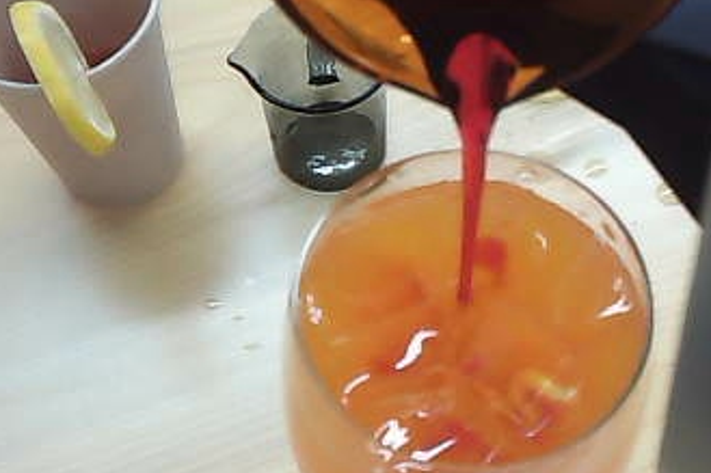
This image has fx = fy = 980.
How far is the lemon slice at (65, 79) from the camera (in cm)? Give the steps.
True size ≈ 5.1 cm
Endpoints: (28, 1), (101, 155)
Size in pixels = √((101 − 28)² + (155 − 1)²) = 170 px
Distance from the camera = focal length × true size / size in pixels = 980 × 5.1 / 170 = 29.4 cm
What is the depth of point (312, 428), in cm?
17.3
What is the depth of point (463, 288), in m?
0.170
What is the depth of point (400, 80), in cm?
13.1
